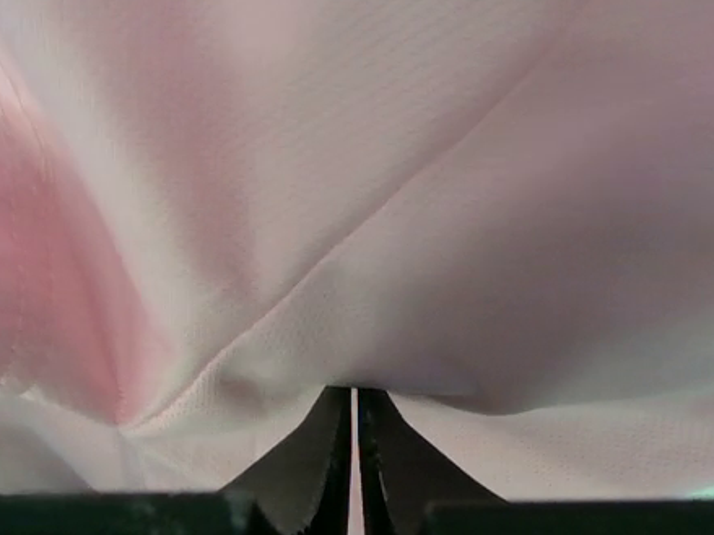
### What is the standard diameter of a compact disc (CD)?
12 centimetres

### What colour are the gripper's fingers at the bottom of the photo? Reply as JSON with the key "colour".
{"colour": "black"}

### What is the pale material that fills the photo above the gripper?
It is a piece of soft, wrinkled fabric.

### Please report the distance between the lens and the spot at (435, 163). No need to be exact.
Approx. 12 cm

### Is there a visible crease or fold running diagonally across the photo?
Yes, there is.

